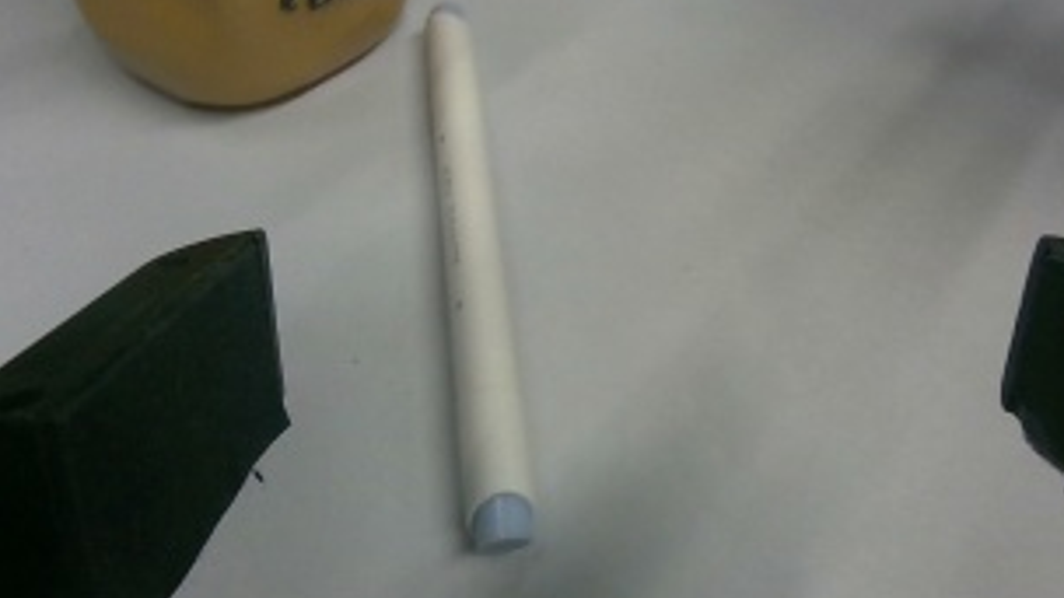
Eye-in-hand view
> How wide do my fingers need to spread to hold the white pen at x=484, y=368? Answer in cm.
About 1.2 cm
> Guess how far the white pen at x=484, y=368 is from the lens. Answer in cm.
About 14.9 cm
